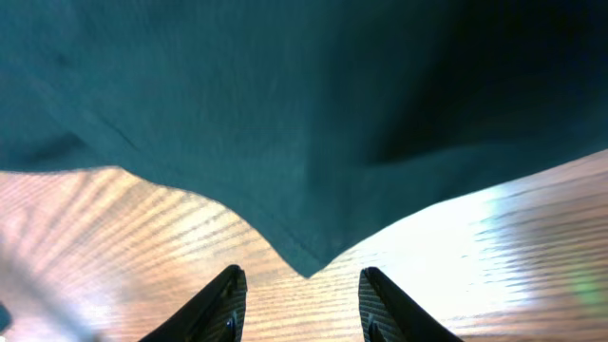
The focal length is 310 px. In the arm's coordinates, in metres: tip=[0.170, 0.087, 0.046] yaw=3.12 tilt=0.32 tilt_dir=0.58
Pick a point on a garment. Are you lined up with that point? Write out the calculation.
Garment: at (330, 112)
Spot straight below the gripper: (335, 175)
Gap right in the image ≈ -0.005 m
Gap up in the image ≈ 0.030 m
Image right, in the arm's axes = (cos(yaw), sin(yaw)) = (cos(3.12), sin(3.12)) = (-1.000, 0.022)
Image up, in the arm's axes = (-sin(yaw), cos(yaw)) = (-0.022, -1.000)
Move = gap right × image right + gap up × image up = -0.005 × (-1.000, 0.022) + 0.030 × (-0.022, -1.000) = (0.004, -0.030) m
Target = tip + move = (0.170, 0.087) + (0.004, -0.030) = (0.174, 0.057) m
Distance to move = √(0.004² + (-0.030)²) = 0.030 m
Lined up (within 0.02 m)? 0.030 ≥ 0.02, so no
